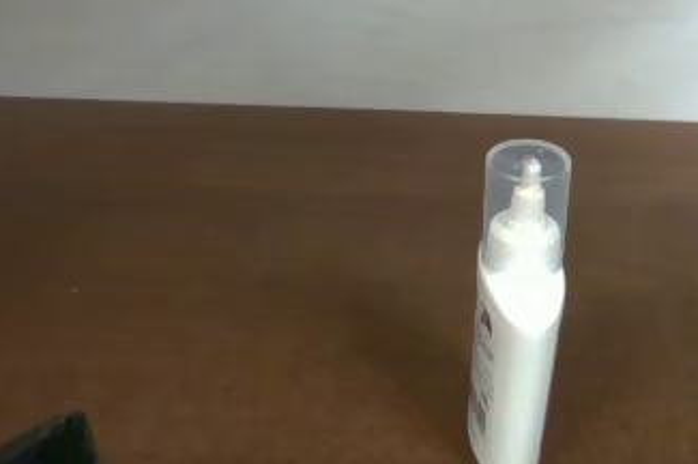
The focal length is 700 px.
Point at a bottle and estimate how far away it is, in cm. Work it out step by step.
Location: (520, 276)
Endpoints: (476, 310), (562, 314)
Span in the image = √((562 - 476)² + (314 - 310)²) = 86 px
Actual span ≈ 3.0 cm
Distance from the camera = focal length × actual span / span in the image = 700 × 3.0 / 86 = 24.4 cm
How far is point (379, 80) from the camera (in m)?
0.612
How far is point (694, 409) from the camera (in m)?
0.329
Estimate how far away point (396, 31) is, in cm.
58.9
